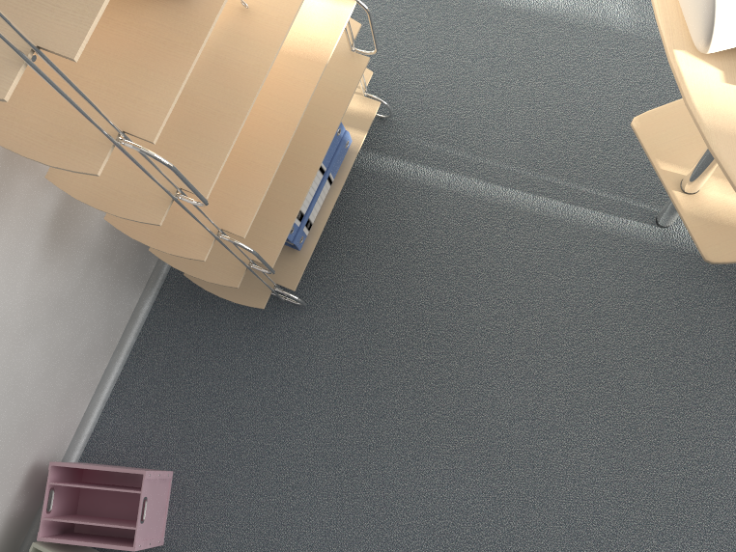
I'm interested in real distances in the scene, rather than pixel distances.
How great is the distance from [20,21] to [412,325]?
4.68 feet

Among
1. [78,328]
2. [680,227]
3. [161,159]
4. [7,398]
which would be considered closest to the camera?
[161,159]

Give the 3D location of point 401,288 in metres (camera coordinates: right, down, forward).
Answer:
(0.09, 0.03, 2.27)

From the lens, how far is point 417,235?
229 cm

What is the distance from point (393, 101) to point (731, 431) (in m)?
1.22

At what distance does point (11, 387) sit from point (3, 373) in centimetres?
6

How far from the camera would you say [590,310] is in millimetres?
2196

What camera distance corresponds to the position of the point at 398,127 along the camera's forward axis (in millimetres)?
2369

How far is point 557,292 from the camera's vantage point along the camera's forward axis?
2216 mm

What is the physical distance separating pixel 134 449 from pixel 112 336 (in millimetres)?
303

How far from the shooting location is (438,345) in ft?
7.28

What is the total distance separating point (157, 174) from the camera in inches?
57.4

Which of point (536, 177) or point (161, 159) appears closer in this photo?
point (161, 159)

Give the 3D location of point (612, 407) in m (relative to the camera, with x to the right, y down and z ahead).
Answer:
(0.61, 0.33, 2.14)

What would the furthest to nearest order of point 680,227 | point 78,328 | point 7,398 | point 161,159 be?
point 680,227 > point 78,328 > point 7,398 > point 161,159

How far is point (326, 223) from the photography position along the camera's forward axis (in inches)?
91.8

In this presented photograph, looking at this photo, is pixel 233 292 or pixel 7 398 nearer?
pixel 7 398

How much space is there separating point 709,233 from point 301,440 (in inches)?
43.5

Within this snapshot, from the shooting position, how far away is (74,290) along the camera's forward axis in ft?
6.49

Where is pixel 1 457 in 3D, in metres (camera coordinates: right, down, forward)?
(-0.84, 0.42, 1.95)

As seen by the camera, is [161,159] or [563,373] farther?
[563,373]

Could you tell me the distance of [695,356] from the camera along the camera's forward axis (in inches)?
84.3

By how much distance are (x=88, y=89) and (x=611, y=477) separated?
1.53m
